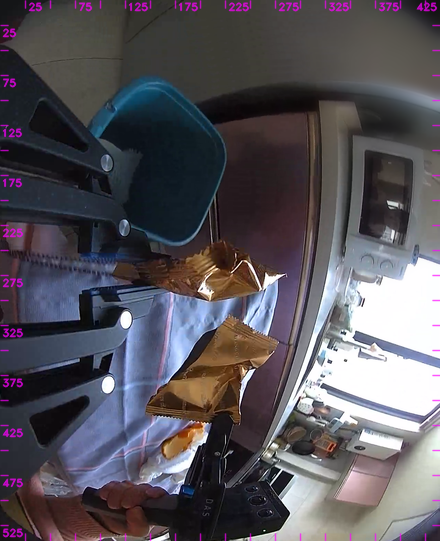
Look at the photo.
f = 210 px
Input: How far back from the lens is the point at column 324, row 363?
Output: ~50.0 inches
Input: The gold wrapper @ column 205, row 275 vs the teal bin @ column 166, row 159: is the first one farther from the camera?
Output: No
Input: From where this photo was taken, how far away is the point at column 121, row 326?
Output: ~2.9 inches
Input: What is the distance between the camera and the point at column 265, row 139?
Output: ~18.7 inches
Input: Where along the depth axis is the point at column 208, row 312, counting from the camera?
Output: ~10.9 inches
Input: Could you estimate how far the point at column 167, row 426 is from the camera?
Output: ~11.0 inches
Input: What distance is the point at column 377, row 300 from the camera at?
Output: ~40.1 inches
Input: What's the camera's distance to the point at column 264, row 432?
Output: ~45.8 inches
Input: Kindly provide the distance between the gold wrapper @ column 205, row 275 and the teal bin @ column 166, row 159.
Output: ~12.9 inches
